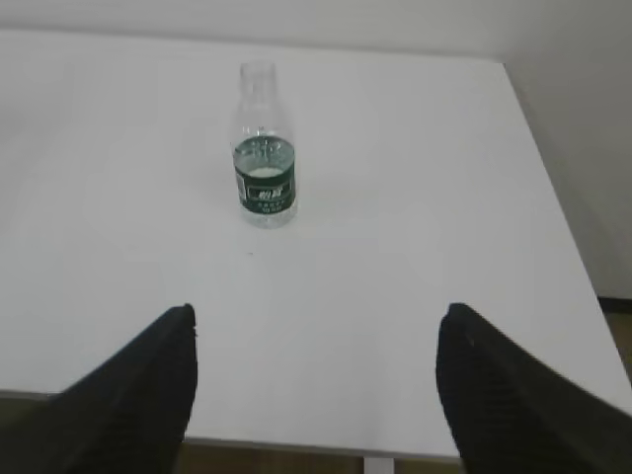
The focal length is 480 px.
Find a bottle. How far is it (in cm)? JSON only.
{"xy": [262, 145], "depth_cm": 43.0}
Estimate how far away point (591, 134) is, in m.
0.828
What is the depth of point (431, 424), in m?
0.374
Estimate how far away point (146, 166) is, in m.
0.554
